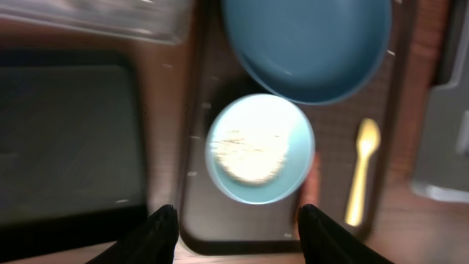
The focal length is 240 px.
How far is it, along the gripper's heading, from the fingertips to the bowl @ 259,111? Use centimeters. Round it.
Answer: It's 19 cm.
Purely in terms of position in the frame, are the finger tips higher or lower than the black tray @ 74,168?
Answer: In the frame, the finger tips appear lower than the black tray @ 74,168.
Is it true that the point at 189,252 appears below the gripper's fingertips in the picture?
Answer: Yes.
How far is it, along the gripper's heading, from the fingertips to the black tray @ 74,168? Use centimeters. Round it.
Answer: It's 14 cm.
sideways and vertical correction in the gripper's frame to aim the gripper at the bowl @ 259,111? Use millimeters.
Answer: To line the gripper up with the bowl @ 259,111 in its own frame, it should move 28 mm to the right and 29 mm down.
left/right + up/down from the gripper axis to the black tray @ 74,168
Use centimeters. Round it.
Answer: The gripper should go 17 cm to the left and 7 cm down.
